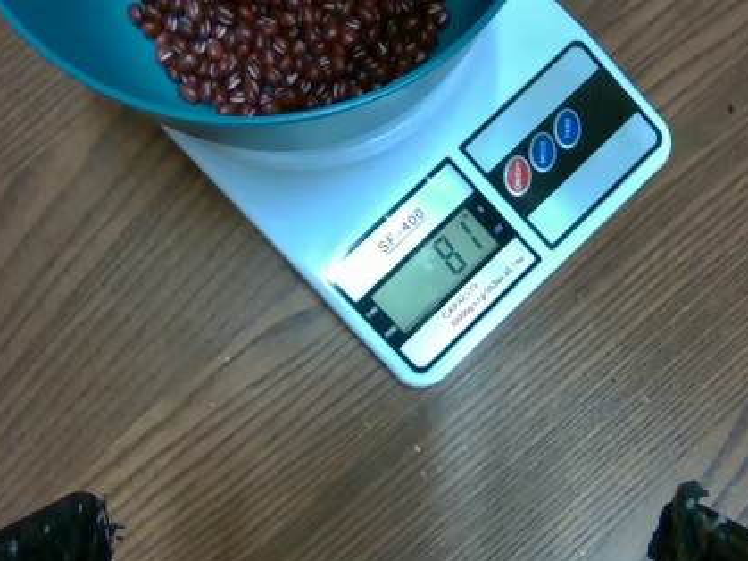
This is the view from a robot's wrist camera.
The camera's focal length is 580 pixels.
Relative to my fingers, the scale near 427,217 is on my right.
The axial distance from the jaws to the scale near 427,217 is 15 centimeters.
